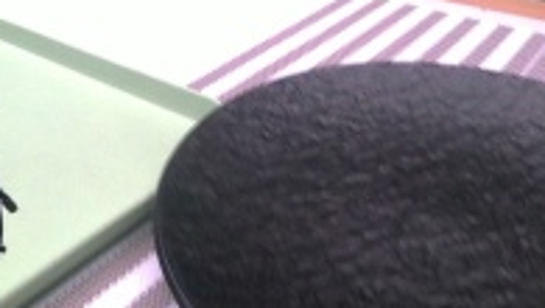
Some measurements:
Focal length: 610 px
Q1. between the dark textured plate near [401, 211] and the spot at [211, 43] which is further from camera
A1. The spot at [211, 43].

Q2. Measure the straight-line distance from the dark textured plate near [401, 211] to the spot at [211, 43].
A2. Approximately 197 millimetres.

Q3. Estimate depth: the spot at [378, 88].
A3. Approximately 298 millimetres.

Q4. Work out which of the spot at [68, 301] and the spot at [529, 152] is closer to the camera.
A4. The spot at [68, 301].

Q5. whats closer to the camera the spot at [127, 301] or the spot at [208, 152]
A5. The spot at [127, 301].

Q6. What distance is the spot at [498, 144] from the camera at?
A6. Approximately 269 millimetres.

